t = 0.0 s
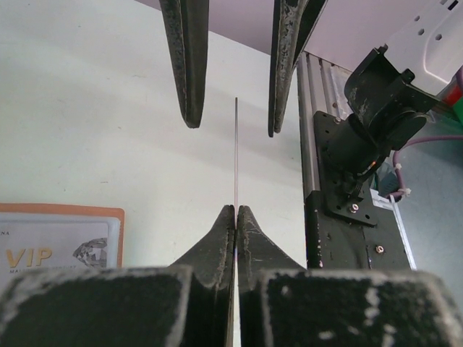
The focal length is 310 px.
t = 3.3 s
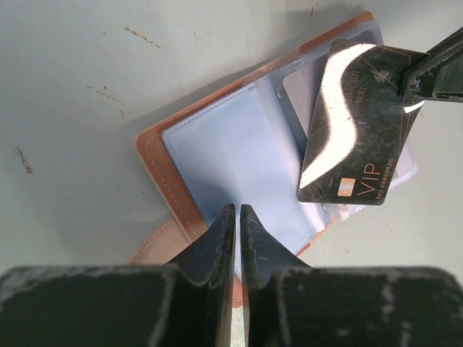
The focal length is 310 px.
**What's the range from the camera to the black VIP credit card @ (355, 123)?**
0.154m

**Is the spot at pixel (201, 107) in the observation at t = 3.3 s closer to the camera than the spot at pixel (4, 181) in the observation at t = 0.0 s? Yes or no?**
yes

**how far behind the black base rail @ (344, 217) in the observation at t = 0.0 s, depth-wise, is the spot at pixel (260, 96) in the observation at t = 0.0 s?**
0.119m

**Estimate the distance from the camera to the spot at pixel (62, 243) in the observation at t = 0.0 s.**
0.225m

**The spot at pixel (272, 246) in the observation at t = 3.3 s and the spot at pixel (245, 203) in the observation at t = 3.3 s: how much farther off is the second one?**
0.065m

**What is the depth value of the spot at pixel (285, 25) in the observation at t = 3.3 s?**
0.161m

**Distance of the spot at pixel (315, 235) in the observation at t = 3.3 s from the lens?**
0.185m

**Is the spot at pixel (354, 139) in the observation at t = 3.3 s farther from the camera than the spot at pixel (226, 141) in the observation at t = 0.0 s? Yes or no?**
no

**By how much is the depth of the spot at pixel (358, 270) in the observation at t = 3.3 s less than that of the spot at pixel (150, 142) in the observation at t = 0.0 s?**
0.309m

